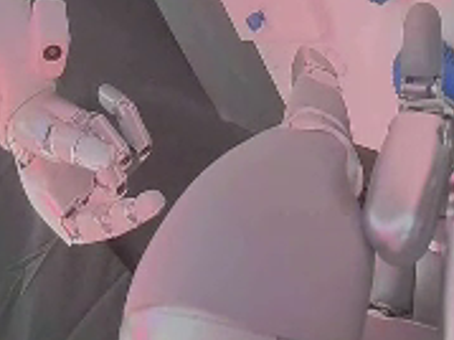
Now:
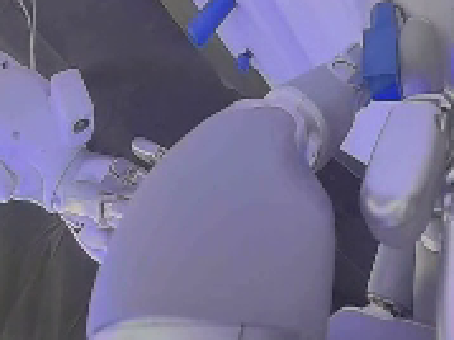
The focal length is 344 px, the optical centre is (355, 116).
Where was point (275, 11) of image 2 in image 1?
out of view
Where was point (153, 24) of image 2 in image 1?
[154, 67]
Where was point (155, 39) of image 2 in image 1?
[155, 82]
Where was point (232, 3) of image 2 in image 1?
out of view
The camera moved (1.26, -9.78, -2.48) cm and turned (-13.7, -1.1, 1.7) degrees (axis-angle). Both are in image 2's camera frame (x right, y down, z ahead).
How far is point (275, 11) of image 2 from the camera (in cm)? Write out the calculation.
Same point in image 1: out of view, so can't triangulate
Depth ≈ 22.8 cm
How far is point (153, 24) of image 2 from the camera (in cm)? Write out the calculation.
Same point in image 1: (154, 67)
Lens distortion: too large to triangulate
Depth ≈ 91.0 cm
